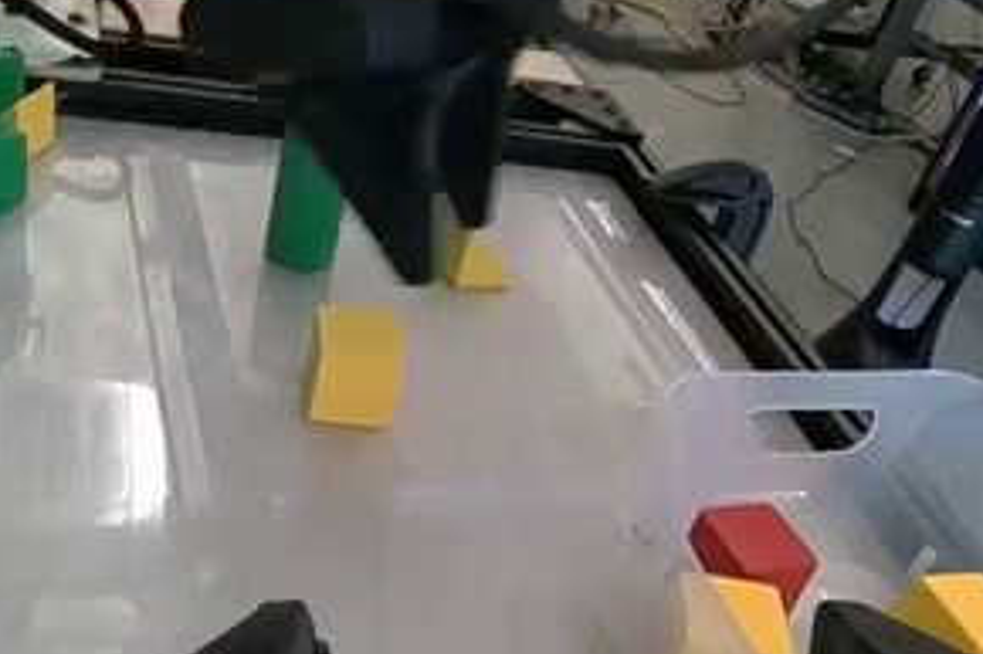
[request] whats closer to the camera the yellow block @ x=957, y=608 or the green cylinder @ x=293, y=242
[reply] the yellow block
